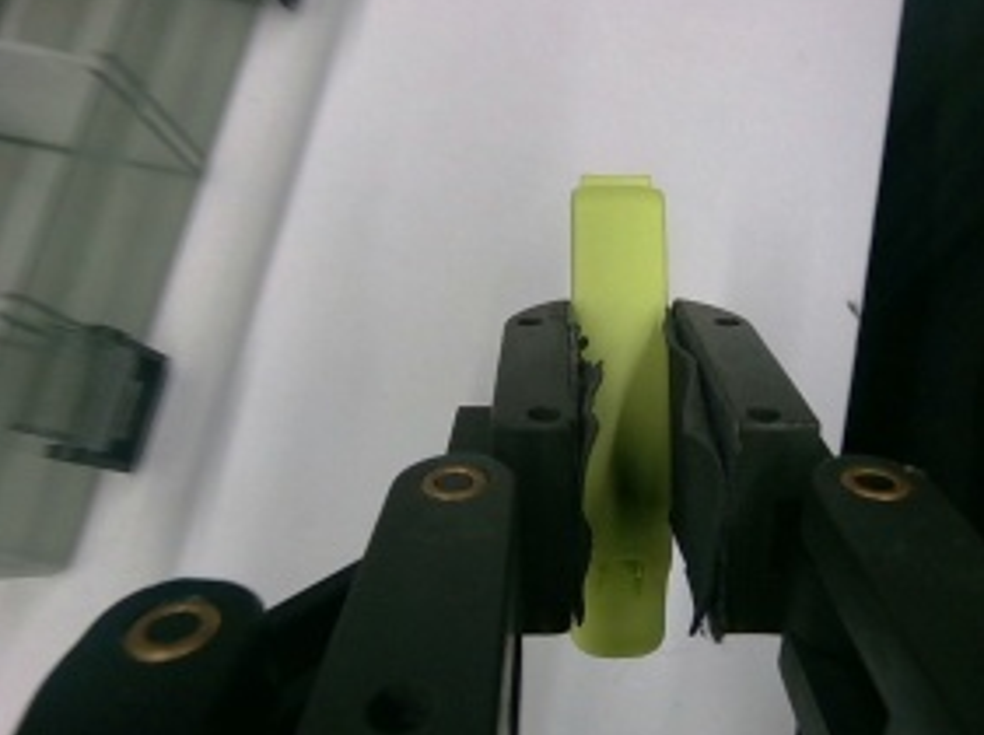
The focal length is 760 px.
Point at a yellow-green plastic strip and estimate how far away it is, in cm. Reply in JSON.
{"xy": [618, 264], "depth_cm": 9.5}
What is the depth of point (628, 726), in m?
0.153
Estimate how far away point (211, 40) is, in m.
0.170
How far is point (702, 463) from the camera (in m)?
0.088
